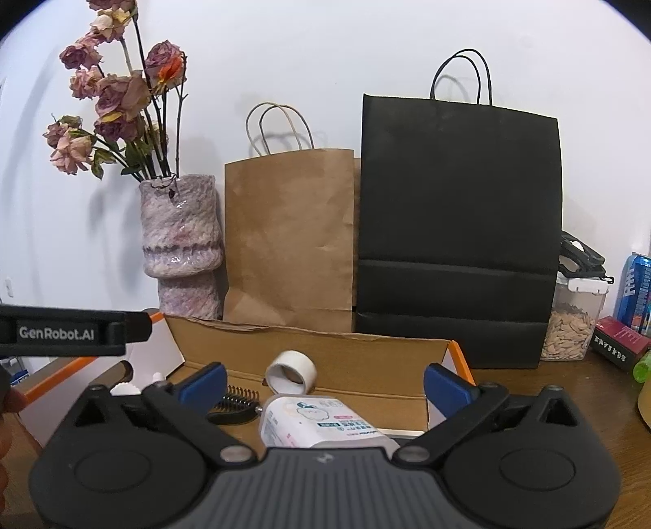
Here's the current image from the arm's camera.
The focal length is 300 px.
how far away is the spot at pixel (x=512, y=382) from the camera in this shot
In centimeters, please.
Approximately 30.3 centimeters

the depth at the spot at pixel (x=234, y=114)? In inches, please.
Approximately 16.8 inches

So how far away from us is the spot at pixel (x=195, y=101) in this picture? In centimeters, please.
Approximately 43.0 centimeters

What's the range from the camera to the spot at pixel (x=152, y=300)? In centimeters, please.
Approximately 57.3 centimeters

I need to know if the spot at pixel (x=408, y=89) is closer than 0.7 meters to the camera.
Yes

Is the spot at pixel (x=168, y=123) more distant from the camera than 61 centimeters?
No

